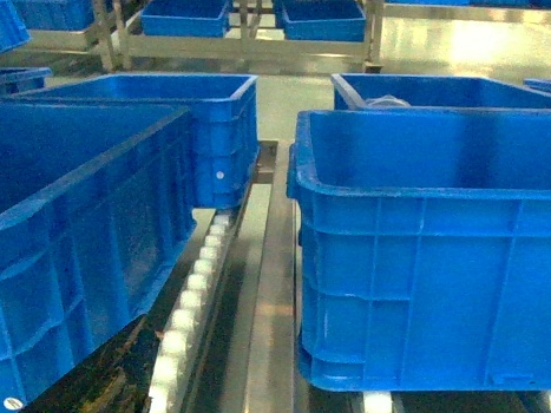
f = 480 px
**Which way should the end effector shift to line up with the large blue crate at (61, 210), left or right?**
Left

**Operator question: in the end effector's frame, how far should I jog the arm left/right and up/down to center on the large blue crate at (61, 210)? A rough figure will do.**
Left 0.16 m and down 0.07 m

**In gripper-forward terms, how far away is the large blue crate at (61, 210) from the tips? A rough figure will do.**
~0.18 m

